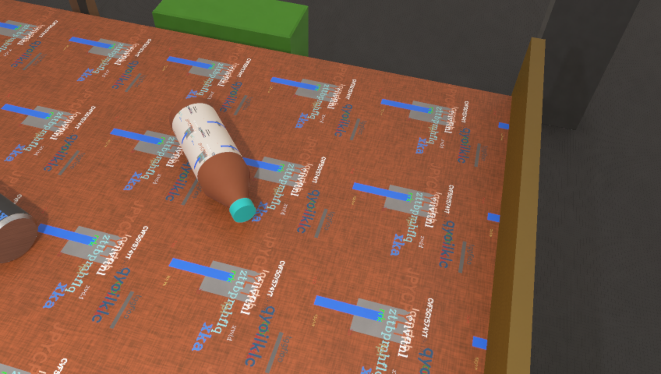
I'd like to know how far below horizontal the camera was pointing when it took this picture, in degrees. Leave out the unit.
50
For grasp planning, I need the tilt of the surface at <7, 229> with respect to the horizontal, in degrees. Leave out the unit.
90
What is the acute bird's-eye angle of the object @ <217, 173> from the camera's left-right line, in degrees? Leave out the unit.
62
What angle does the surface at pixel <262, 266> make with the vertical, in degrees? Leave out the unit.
90
